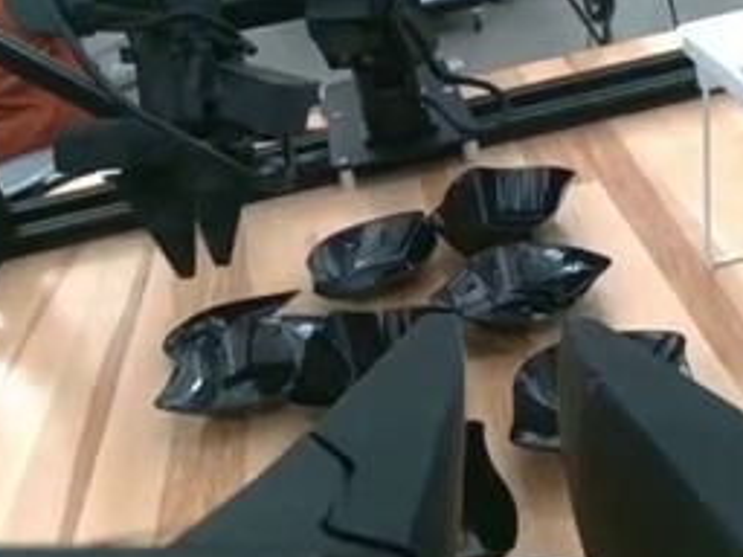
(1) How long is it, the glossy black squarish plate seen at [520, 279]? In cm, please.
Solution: 8.8 cm
